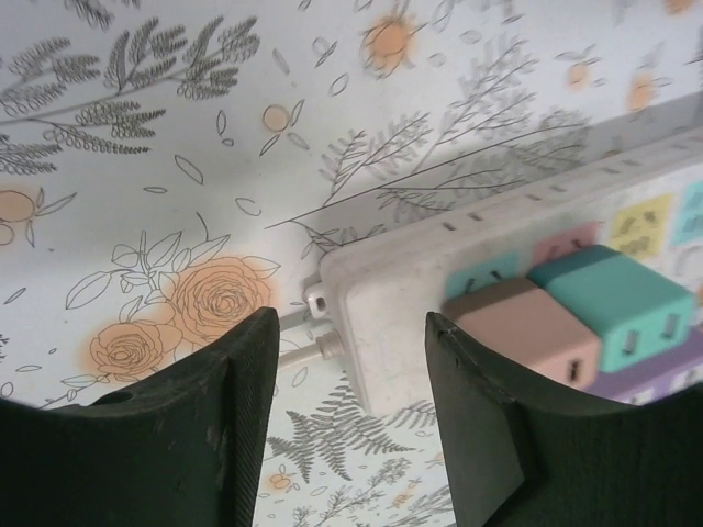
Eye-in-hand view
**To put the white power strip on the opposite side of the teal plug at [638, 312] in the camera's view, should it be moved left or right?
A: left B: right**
B

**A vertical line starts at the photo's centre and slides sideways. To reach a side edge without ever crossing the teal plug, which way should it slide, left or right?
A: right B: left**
B

